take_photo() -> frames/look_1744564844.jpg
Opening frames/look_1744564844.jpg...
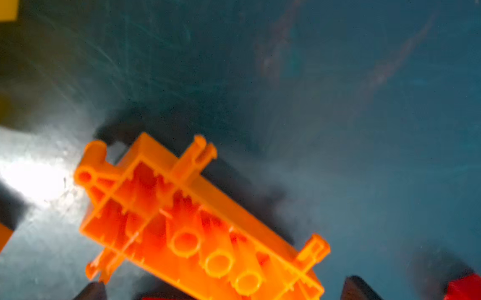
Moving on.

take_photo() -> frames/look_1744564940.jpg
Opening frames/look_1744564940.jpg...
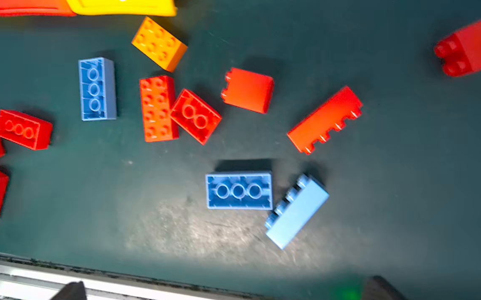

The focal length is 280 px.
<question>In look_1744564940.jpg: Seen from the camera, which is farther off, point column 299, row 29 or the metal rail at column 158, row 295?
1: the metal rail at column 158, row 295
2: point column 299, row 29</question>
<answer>1</answer>
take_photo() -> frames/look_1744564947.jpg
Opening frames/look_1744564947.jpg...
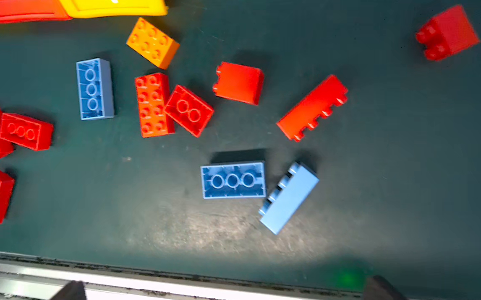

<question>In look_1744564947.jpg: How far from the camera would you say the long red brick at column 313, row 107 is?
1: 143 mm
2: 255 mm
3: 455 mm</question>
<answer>2</answer>
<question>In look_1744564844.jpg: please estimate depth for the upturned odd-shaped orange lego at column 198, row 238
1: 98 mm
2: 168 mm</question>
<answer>1</answer>
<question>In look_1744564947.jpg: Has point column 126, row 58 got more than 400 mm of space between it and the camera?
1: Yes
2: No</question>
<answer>2</answer>
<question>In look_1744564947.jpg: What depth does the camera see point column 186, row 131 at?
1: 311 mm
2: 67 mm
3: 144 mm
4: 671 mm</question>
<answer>1</answer>
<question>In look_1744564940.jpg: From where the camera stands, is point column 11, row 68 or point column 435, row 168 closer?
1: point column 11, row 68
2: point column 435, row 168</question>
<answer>2</answer>
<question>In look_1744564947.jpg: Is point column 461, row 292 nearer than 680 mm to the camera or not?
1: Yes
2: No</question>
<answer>1</answer>
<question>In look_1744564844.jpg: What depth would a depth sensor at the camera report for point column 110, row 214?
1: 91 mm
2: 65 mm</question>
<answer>1</answer>
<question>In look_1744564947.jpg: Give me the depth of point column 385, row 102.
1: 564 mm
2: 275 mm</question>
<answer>2</answer>
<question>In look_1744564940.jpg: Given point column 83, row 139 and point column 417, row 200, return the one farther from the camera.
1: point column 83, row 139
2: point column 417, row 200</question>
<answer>1</answer>
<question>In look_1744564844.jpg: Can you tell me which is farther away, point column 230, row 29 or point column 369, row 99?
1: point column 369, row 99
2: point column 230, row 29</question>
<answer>1</answer>
